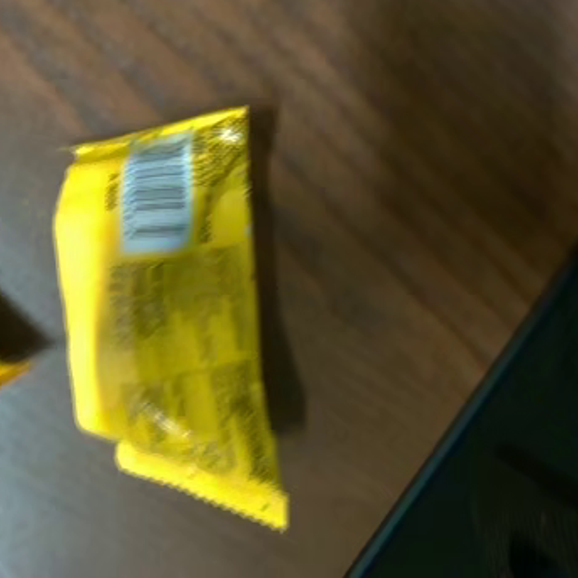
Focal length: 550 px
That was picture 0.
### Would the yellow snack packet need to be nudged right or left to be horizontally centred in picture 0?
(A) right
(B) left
A

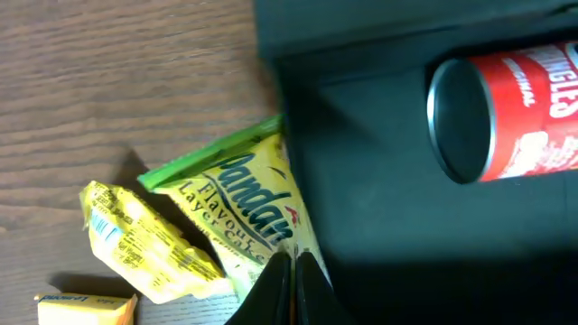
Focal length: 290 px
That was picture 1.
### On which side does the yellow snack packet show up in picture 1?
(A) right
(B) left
B

